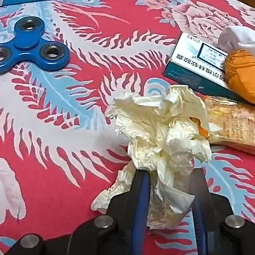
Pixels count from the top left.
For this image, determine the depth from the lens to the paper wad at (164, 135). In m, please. Approx. 0.12 m.
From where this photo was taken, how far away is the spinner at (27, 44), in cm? Approx. 18 cm.
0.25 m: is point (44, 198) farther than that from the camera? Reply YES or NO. NO.
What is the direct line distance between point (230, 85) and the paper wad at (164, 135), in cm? Approx. 10 cm.
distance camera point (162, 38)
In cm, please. Approx. 24 cm.
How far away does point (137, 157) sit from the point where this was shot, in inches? Approx. 5 in.
